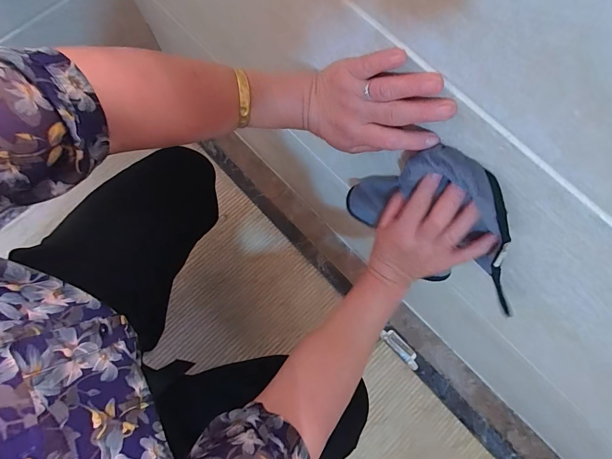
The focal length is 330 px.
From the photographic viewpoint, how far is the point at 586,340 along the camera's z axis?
35.1cm

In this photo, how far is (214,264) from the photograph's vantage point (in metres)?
0.781

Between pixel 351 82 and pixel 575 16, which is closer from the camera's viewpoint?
pixel 575 16

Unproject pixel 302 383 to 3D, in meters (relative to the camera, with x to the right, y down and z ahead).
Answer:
(-0.004, 0.169, 0.364)

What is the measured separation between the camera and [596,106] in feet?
0.628

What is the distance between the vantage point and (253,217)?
2.629 ft

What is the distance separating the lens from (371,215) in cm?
45.7

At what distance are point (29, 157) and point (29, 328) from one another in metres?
0.121

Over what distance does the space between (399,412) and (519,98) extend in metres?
0.675

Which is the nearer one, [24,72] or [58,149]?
[24,72]

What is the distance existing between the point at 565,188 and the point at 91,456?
38.0 cm

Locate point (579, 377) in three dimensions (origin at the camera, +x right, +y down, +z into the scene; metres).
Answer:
(0.349, 0.189, 0.424)

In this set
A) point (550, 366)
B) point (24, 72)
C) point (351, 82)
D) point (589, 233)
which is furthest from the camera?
point (550, 366)

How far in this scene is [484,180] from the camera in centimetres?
28.3

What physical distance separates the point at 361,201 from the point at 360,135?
14.5 cm

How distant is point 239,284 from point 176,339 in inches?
6.96

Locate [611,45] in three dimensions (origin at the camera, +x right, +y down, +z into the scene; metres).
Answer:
(0.155, -0.093, 0.169)

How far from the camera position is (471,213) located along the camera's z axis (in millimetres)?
323

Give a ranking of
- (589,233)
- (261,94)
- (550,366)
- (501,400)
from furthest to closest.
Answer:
(501,400) > (550,366) > (261,94) > (589,233)

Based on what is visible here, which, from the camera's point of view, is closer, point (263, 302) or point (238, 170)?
point (263, 302)

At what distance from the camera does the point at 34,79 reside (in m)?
0.234

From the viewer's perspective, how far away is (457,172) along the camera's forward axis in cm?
29.2

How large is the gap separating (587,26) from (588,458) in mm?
814
